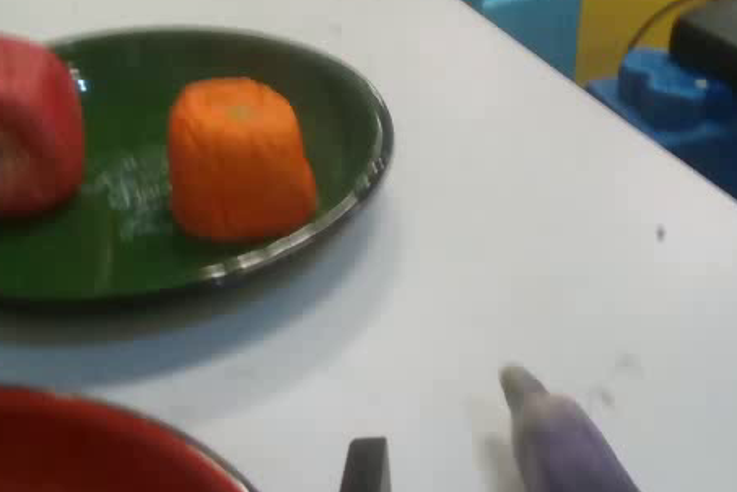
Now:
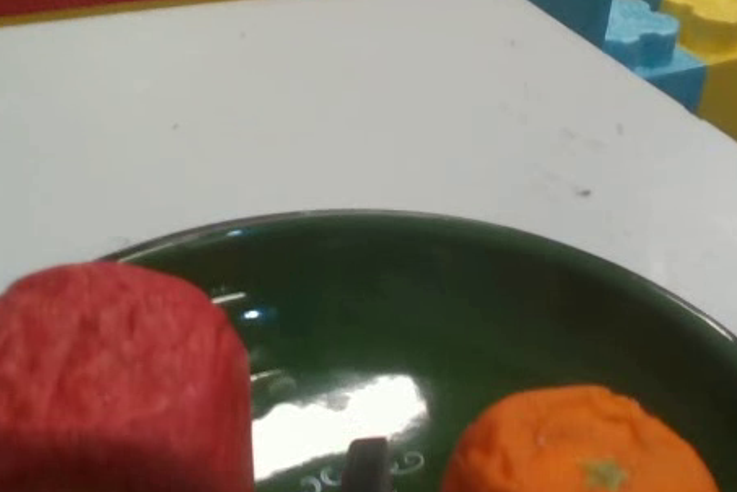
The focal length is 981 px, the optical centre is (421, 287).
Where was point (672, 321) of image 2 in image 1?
[332, 72]
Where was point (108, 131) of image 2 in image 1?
[30, 10]
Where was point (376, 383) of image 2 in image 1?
hidden
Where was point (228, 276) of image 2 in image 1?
[84, 66]
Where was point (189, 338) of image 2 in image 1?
[34, 61]
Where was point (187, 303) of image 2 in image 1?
[36, 49]
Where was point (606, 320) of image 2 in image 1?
[301, 77]
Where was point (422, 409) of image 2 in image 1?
hidden
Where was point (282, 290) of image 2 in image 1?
[117, 75]
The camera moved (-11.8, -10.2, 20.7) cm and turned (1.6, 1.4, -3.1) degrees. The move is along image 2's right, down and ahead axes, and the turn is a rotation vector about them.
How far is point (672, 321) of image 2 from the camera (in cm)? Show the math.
Same point in image 1: (332, 72)
Lens distortion: small
With the camera's turn undone = (332, 72) rotated by (-1.6, -1.4, 3.1) degrees = (319, 95)
Disparity in x = 319 - 672 = -353 px
Pixels from centre = 319 - 421 = -102 px
Depth = (focal length * move right - pixels from centre * move ahead) / disparity = (981 * (-11.8) - (-102) * 20.7) / (-353) = (-11575.8 - (-2111.4)) / (-353) = -9464.4 / (-353) = 26.8 cm
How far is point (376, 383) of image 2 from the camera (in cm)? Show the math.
Same point in image 1: hidden, so can't triangulate
Depth ~ 28.5 cm
